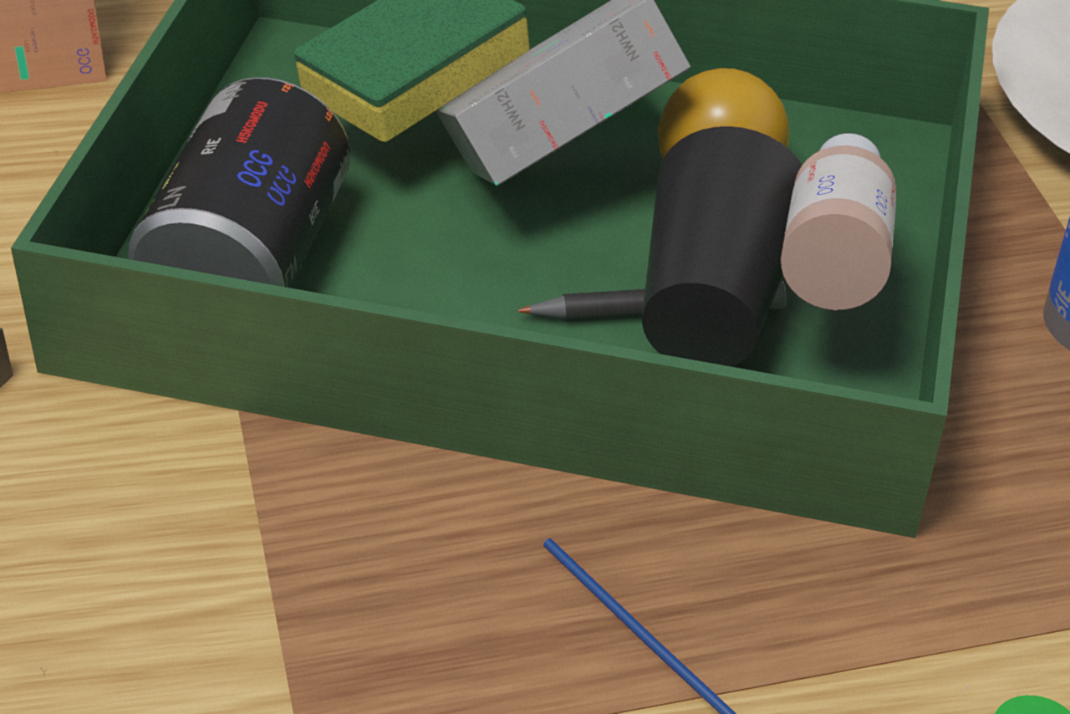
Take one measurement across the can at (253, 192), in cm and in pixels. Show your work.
Actual span ≈ 7.2 cm
Edge pixels: (179, 156), (321, 225)
Span in pixels = √((321 - 179)² + (225 - 156)²) = 158 px
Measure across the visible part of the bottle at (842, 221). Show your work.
Actual span ≈ 4.5 cm
Edge pixels: (789, 212), (893, 230)
Span in pixels = √((893 - 789)² + (230 - 212)²) = 106 px
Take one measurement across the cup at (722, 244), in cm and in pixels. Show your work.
Actual span ≈ 5.9 cm
Edge pixels: (651, 232), (780, 254)
Span in pixels = √((780 - 651)² + (254 - 232)²) = 131 px
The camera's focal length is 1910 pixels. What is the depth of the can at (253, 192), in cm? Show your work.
Distance = focal length × actual span / span in pixels = 1910 × 7.2 / 158 = 87.0 cm
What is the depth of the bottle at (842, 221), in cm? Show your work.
Distance = focal length × actual span / span in pixels = 1910 × 4.5 / 106 = 81.1 cm
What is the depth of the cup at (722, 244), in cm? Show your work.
Distance = focal length × actual span / span in pixels = 1910 × 5.9 / 131 = 86.0 cm
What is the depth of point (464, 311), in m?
0.906
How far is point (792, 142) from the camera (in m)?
1.008
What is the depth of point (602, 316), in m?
0.898
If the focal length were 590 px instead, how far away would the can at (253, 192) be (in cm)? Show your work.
Distance = focal length × actual span / span in pixels = 590 × 7.2 / 158 = 26.9 cm
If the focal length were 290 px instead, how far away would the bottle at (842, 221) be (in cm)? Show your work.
Distance = focal length × actual span / span in pixels = 290 × 4.5 / 106 = 12.3 cm
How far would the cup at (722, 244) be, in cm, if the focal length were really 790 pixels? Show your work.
Distance = focal length × actual span / span in pixels = 790 × 5.9 / 131 = 35.6 cm
